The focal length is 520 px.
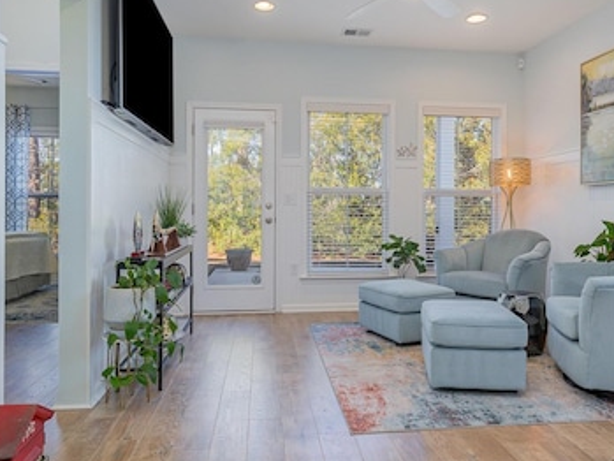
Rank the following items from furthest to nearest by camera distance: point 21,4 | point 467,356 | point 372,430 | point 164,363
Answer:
point 21,4
point 164,363
point 467,356
point 372,430

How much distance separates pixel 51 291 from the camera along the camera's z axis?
629 cm

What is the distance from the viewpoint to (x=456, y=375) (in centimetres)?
290

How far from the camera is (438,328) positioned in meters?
2.89

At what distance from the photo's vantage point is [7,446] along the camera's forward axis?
1523 millimetres

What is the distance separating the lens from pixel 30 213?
7009 millimetres

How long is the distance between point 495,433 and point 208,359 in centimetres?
195

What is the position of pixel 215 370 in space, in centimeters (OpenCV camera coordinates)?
(-58, 89, 337)

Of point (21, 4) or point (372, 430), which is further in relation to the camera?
point (21, 4)

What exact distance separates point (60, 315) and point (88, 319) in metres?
0.15

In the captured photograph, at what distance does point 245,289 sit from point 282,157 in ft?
4.55

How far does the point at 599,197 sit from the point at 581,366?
2037mm

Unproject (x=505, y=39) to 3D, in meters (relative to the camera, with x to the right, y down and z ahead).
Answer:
(1.99, -1.91, 5.01)

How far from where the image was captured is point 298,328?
4.57 meters

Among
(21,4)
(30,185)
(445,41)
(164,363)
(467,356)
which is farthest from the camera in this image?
(30,185)

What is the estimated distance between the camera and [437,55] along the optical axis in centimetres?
537

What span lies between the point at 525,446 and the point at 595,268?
175 centimetres

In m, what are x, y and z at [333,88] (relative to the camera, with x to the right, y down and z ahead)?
(0.28, -1.47, 5.27)

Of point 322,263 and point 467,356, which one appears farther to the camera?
point 322,263

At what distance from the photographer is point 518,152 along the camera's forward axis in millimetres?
5501

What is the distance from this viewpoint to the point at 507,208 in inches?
218

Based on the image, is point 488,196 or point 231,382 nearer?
point 231,382

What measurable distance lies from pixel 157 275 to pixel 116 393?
0.69 metres
